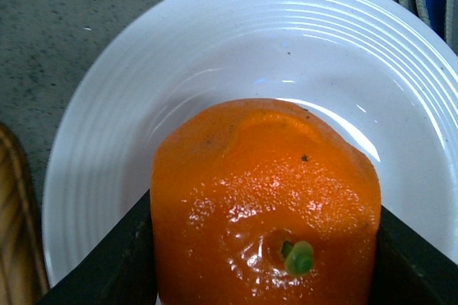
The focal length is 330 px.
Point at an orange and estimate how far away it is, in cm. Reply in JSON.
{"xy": [254, 175], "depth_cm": 7.2}
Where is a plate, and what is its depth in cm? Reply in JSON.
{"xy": [311, 39], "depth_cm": 16.5}
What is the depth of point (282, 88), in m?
0.171
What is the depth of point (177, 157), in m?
0.081
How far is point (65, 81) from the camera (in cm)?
17.1
